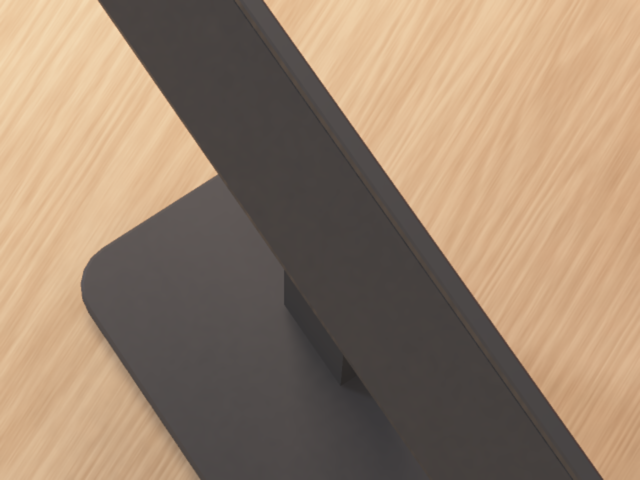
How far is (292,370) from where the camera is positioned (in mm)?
1530

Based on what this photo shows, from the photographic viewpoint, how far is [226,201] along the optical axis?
1555 millimetres

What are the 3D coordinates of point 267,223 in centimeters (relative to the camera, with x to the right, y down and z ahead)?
(-2.5, -0.8, 136.4)

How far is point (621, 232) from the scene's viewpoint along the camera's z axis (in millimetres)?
1564

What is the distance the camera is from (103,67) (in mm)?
1586

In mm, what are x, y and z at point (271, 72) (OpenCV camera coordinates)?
(-20, -67, 1136)

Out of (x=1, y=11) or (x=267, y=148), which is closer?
(x=267, y=148)

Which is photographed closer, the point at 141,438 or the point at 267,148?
the point at 267,148

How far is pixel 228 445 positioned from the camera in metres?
1.519

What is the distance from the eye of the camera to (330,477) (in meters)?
1.515

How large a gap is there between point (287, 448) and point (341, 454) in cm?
2.9

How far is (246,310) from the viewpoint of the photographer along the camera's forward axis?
1.539 meters

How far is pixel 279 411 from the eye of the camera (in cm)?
152.4

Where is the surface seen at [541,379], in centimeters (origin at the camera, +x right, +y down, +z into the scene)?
(12.1, 7.6, 154.1)

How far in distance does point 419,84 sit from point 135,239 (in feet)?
0.601

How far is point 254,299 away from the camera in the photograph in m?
1.541

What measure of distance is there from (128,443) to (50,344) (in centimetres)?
7.0

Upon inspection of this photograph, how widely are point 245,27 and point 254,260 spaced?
1.401 ft

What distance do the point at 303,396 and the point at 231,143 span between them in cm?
24.3

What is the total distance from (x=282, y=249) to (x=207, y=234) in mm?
187
